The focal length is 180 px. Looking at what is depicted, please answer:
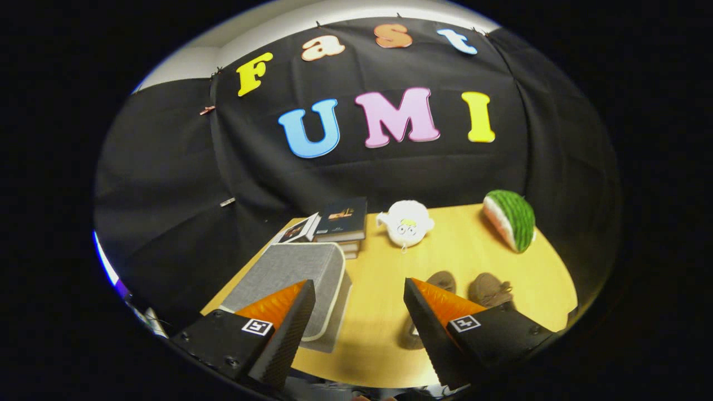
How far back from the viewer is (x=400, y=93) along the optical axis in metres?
0.676

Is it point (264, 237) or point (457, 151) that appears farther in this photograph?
point (264, 237)

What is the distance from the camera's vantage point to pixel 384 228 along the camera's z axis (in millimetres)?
770

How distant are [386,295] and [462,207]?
607mm

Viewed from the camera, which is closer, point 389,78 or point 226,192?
point 389,78

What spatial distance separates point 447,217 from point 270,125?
3.441 feet

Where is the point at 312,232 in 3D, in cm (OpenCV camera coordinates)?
(-17.0, 9.7, 60.2)

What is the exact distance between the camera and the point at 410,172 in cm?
85.6

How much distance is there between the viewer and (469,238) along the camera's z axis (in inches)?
21.58

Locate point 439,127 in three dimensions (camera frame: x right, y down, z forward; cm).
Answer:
(36.3, -43.1, 72.8)

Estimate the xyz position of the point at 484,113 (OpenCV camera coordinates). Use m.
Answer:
(0.612, -0.538, 0.639)

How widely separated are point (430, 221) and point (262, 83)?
47.36 inches

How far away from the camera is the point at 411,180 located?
873 millimetres

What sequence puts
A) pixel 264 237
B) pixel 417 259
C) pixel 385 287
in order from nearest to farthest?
pixel 385 287, pixel 417 259, pixel 264 237

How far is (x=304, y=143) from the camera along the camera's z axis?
0.858 m

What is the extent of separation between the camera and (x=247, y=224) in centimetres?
105.3

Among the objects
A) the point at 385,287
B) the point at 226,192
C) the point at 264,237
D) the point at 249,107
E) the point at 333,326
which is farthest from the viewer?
the point at 264,237

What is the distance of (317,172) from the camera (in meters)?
0.932

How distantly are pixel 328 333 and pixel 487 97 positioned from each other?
1.214 m

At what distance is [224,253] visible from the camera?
2.804ft

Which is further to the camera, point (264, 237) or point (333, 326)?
point (264, 237)

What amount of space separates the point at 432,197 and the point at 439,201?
0.049 meters

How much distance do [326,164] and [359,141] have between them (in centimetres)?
21.4
